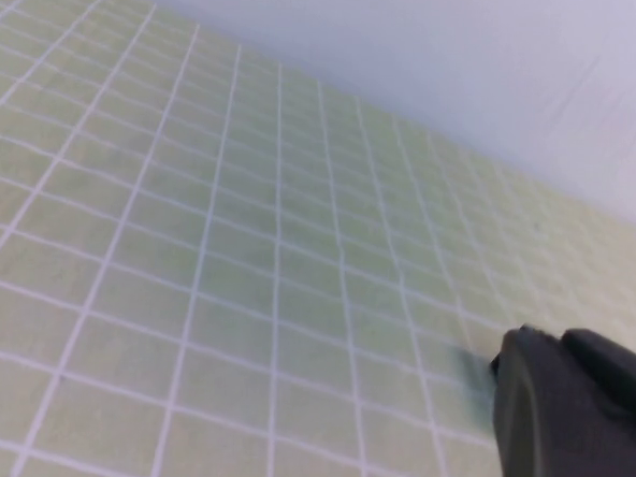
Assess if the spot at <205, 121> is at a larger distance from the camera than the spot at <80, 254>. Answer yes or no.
yes
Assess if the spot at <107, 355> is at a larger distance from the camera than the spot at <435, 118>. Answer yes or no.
no
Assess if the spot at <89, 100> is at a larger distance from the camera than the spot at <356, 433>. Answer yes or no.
yes
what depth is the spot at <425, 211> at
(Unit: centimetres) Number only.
60.3
